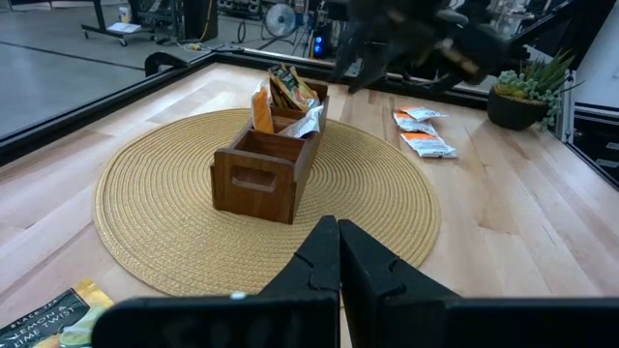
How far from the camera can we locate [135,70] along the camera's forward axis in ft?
8.604

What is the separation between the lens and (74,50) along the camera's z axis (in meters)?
2.850

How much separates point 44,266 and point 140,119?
262 millimetres

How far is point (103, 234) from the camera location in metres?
0.260

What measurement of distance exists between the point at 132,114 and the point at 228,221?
278 millimetres

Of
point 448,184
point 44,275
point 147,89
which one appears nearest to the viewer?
point 44,275

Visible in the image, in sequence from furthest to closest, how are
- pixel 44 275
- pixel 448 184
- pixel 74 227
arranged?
pixel 448 184 > pixel 74 227 > pixel 44 275

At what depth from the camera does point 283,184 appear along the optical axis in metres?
0.275

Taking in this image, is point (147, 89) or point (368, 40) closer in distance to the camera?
point (368, 40)

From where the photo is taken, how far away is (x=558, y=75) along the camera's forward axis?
1.859 ft

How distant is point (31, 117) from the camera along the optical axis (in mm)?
1793

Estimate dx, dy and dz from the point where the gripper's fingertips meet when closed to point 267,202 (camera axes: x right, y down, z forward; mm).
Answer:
(-51, 5, 177)

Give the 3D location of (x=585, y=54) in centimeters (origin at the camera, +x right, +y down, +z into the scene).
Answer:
(53.6, -23.8, 60.8)

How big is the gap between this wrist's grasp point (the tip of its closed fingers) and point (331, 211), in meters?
0.210

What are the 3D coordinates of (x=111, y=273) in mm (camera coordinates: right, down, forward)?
(-149, 72, 231)

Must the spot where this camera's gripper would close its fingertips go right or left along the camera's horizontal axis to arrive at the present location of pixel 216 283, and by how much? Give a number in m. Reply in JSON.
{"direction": "left", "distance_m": 0.082}

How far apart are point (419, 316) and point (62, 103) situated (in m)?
2.562

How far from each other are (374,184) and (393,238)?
8.8 centimetres

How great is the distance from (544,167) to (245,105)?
474 millimetres

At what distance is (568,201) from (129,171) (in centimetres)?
52.6

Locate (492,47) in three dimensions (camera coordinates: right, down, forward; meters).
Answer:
(0.146, -0.104, 0.251)

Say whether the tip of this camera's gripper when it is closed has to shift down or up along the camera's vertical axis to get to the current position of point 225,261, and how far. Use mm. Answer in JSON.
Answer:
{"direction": "down", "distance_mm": 50}

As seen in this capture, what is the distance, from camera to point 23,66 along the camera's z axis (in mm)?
2423

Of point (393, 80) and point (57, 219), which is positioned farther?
point (393, 80)

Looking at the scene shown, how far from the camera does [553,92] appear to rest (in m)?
0.572

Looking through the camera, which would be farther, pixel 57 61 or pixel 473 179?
pixel 57 61

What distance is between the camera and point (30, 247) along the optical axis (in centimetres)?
24.1
